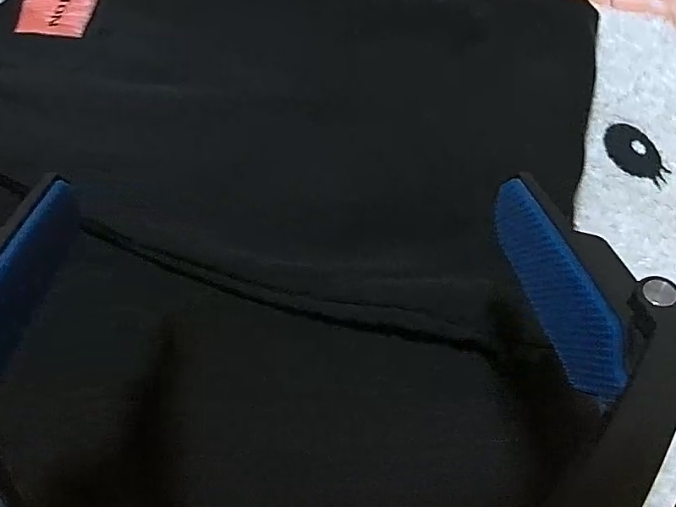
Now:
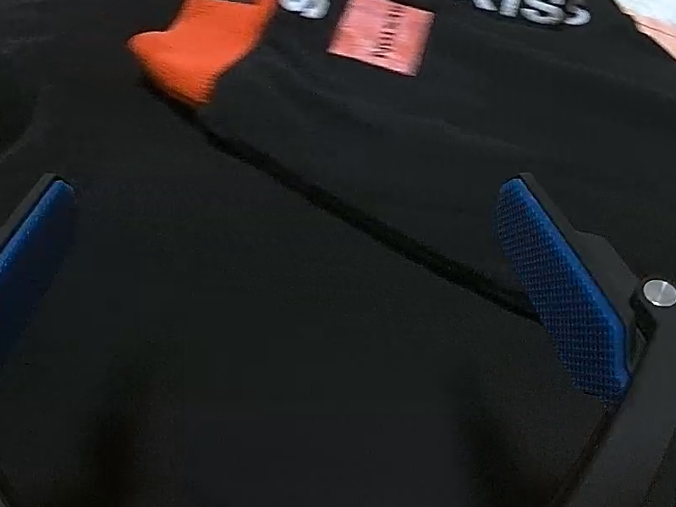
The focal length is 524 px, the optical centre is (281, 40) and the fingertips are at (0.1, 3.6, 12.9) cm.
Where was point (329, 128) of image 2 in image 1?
out of view
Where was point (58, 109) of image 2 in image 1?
out of view
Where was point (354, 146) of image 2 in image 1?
[4, 120]
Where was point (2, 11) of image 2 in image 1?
out of view
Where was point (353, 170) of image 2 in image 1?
[1, 143]
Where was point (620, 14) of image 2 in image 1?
out of view
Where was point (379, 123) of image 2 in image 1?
[39, 92]
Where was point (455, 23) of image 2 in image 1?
out of view
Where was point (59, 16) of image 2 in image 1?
out of view
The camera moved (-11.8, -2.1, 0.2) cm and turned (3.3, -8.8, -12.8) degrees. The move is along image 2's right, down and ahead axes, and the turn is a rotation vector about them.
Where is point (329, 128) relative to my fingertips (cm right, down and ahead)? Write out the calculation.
Same point in image 1: out of view, so can't triangulate
Estimated depth ≈ 20.9 cm
Right of the camera = (x - centre x) × depth / focal length = (329 - 281) × 20.9 / 524 = 1.9 cm
Down from the camera = (y - centre y) × depth / focal length = (128 - 40) × 20.9 / 524 = 3.5 cm
Offset = (right, down, depth) - fingertips = (1.9, 3.5, 20.9) - (0.1, 3.6, 12.9) = (1.8, -0.1, 8.0) cm
Between the fingers? no
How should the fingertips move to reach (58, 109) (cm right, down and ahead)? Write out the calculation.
Same point in image 1: out of view, so can't triangulate
Estimated depth ≈ 22.1 cm
Right of the camera ≈ -10.1 cm
Down from the camera ≈ 3.1 cm
Offset = (right, down, depth) - fingertips = (-10.1, 3.1, 22.1) - (0.1, 3.6, 12.9) = (-10.2, -0.5, 9.2) cm
Between the fingers? no
